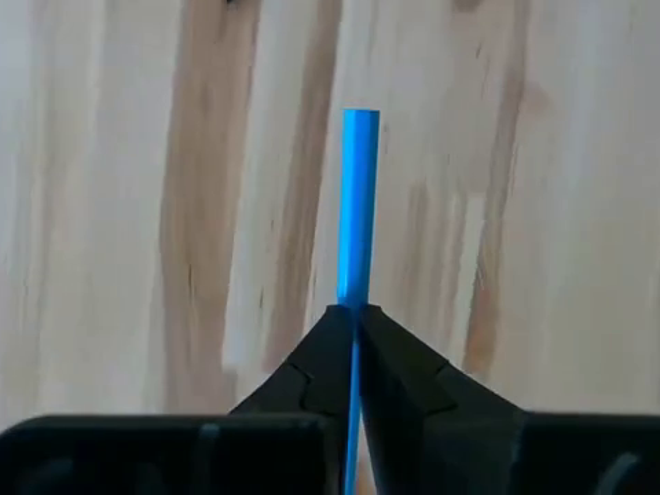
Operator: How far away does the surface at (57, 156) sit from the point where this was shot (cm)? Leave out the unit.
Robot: 24.8
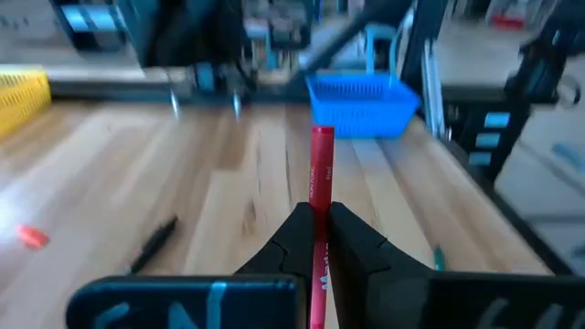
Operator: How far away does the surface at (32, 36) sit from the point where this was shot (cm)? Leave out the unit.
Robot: 400.0
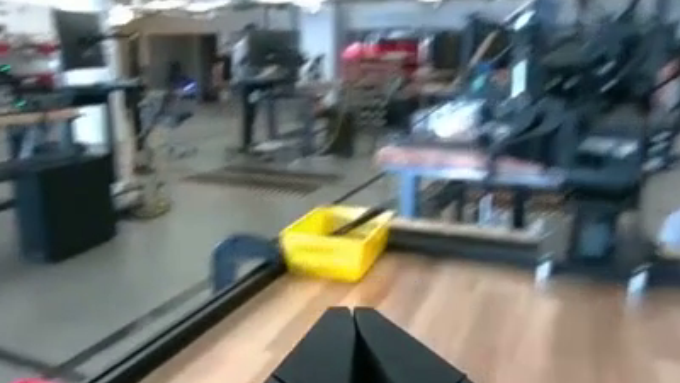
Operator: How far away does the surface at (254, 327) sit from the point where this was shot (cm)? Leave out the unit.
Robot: 55.6
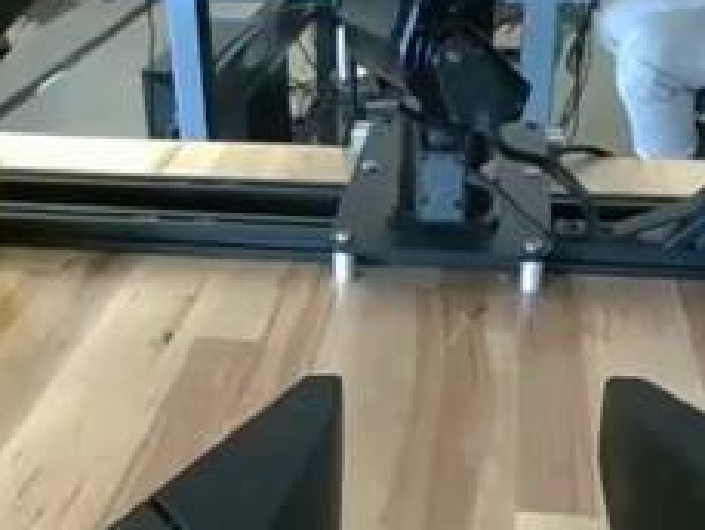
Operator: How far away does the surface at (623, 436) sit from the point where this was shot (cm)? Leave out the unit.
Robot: 9.3
